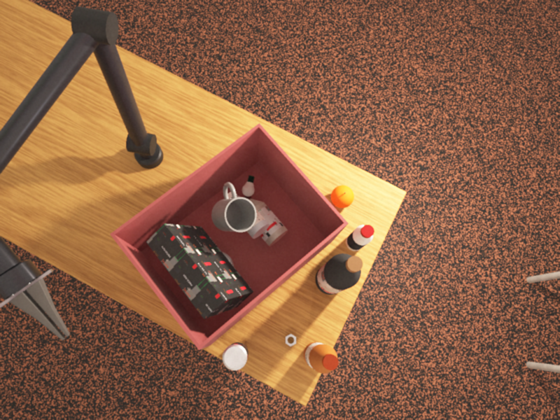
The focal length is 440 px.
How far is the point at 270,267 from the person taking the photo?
3.696 feet

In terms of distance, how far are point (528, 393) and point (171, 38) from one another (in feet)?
7.87

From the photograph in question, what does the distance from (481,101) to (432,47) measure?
38.7 centimetres

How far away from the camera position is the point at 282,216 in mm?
1162

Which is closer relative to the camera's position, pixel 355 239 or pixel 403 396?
pixel 355 239

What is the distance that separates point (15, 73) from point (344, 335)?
1.57 m

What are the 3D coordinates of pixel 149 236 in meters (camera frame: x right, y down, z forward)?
(-0.317, 0.064, 1.069)

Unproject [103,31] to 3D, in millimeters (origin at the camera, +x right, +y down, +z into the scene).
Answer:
(-294, -297, 734)

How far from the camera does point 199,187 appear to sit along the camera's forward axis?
3.405 ft

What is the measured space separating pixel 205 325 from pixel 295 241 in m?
0.31

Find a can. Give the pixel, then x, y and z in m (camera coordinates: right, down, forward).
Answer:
[235,356], at (-0.095, 0.314, 0.943)

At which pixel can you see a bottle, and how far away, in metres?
[320,357], 0.896 metres

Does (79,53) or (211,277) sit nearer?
(79,53)

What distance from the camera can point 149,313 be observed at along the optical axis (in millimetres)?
1086

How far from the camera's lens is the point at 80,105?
121.7 cm

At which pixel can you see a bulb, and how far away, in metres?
[248, 187], 1.103 metres

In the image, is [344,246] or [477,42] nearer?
[344,246]

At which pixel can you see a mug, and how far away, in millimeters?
[235, 212], 1040 millimeters

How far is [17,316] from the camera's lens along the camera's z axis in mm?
1905

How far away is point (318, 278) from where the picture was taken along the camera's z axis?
1.07 metres

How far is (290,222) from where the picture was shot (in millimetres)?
1159
